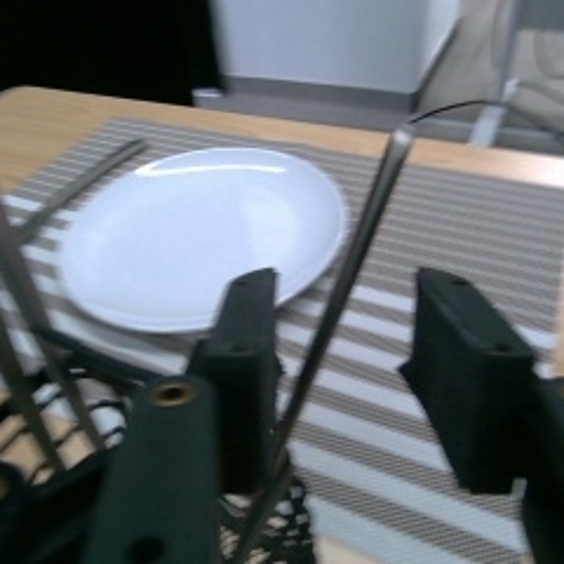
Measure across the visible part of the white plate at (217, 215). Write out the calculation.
True span: about 19.9 cm
Edge pixels: (61, 283), (338, 194)
Span in pixels = sqrt((338 - 61)^2 + (283 - 194)^2) = 291 px
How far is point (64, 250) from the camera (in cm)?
35.4
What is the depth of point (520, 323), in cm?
29.6
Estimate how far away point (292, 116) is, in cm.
186.4
